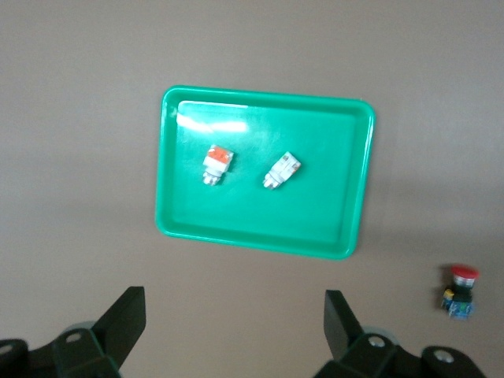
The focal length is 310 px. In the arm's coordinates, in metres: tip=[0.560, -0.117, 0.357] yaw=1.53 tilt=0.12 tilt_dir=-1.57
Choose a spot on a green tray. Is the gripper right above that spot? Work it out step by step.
Green tray: at (338, 221)
Going straight down, the gripper lands at: (274, 209)
Error right in the picture ≈ 0.107 m
Error up in the picture ≈ -0.022 m
Picture right, in the arm's axes = (cos(yaw), sin(yaw)) = (cos(1.53), sin(1.53)) = (0.041, 0.999)
Picture up, in the arm's axes = (-sin(yaw), cos(yaw)) = (-0.999, 0.041)
Move = error right * picture right + error up * picture up = 0.107 * (0.041, 0.999) + (-0.022) * (-0.999, 0.041) = (0.026, 0.106) m
Goal = tip + move = (0.560, -0.117) + (0.026, 0.106) = (0.586, -0.011) m
Length of the move = sqrt(0.026^2 + 0.106^2) = 0.109 m
Lined up (within 0.02 m)? 0.109 >= 0.02, so no
